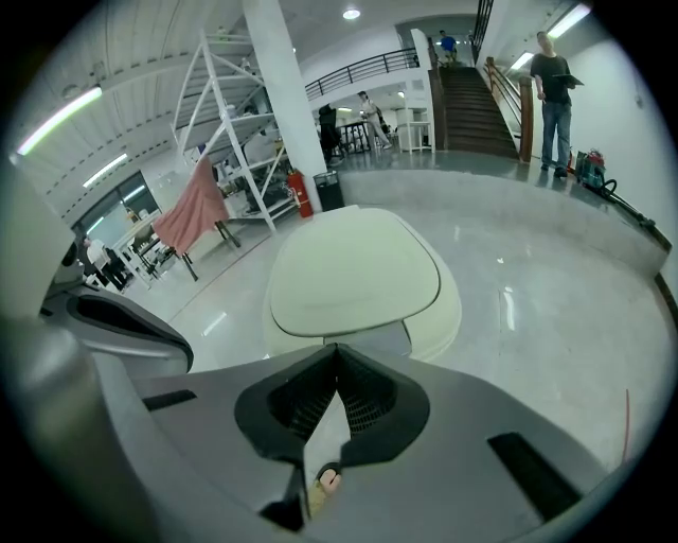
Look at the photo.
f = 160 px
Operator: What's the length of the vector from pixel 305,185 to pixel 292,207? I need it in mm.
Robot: 324 mm
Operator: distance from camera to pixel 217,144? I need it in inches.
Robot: 45.3 in
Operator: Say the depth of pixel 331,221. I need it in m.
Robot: 0.278 m
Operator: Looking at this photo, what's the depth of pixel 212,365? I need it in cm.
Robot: 51.5 cm
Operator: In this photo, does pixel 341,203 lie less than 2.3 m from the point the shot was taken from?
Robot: yep
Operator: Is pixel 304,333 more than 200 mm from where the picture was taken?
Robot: nope
